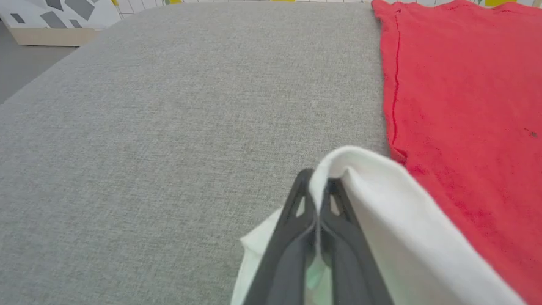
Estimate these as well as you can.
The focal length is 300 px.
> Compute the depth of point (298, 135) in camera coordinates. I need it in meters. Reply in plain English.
In camera coordinates, point (298, 135) has a depth of 0.190 meters.
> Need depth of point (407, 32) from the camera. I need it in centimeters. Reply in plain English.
Seen from the camera, point (407, 32) lies at a depth of 27.1 centimeters.
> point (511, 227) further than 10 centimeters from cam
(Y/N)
Y.
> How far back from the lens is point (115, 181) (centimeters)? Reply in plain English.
From the viewpoint of this photo, point (115, 181) is 19.1 centimeters away.
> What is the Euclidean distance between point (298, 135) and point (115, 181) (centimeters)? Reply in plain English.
The actual distance between point (298, 135) and point (115, 181) is close to 11.5 centimeters.
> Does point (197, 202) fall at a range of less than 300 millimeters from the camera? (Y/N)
Y.
